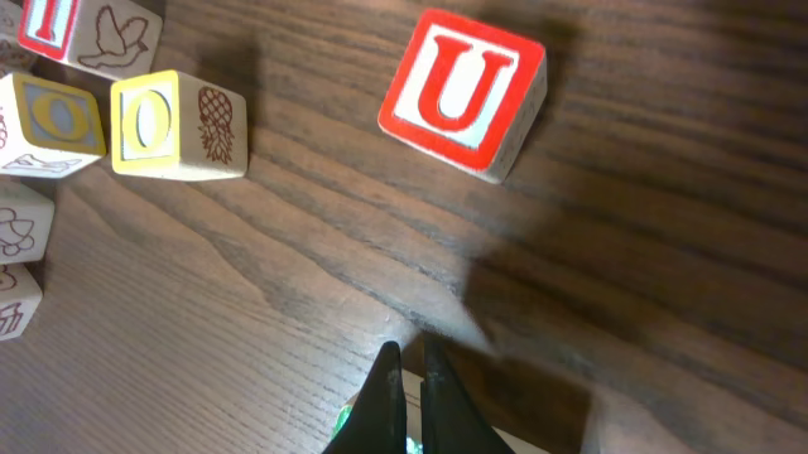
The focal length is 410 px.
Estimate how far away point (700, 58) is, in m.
0.10
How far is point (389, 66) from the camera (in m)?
0.13
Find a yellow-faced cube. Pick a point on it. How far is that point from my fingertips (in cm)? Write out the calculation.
Where the fingertips would meet: at (399, 375), depth ≈ 9.5 cm
Yellow-faced cube: at (52, 134), depth ≈ 15.7 cm
Forward = object depth − fingertip depth = 15.7 − 9.5 = 6.2 cm
Right of the fingertips ≈ -13.4 cm
Down from the fingertips ≈ -7.0 cm
Distance = √(forward² + right² + down²) = √(6.2² + (-13.4)² + (-7.0)²) = 16.3 cm
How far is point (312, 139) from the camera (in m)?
0.14
